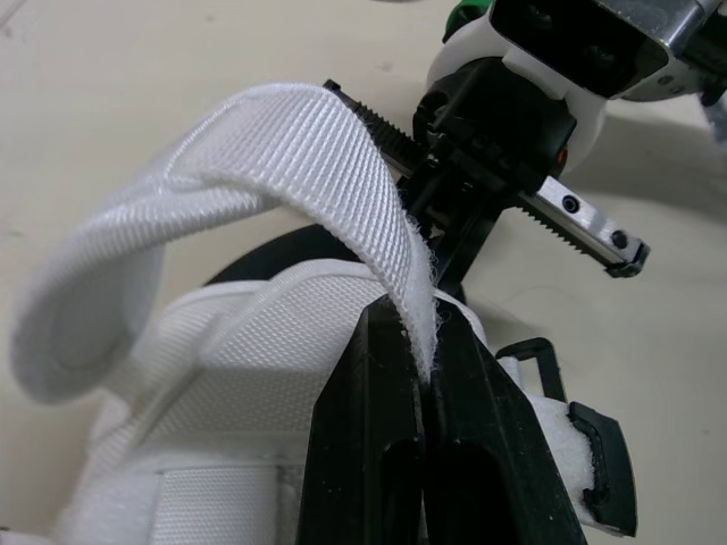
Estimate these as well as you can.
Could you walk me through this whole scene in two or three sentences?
Black gripper fingers in the foreground pinch the end of a white strap that curls up and over to the left. Beneath it is a white mesh-covered item with a black buckle on the right. Another robotic gripper, with black toothed bars and a white and black body, sits behind it over a pale surface.
Distance of the point at (x=366, y=173) from the lens, in millimeters? Use a full sentence.
From where the picture was taken, the point at (x=366, y=173) is about 69 millimetres away.
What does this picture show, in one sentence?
It shows a robot's black gripper holding the end of a white strap attached to a white fabric item, with a second robotic gripper close behind.
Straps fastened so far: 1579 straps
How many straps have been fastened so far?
So far, 1579 straps have been fastened.
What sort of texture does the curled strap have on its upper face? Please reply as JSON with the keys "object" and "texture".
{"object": "curled strap", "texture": "ribbed weave"}
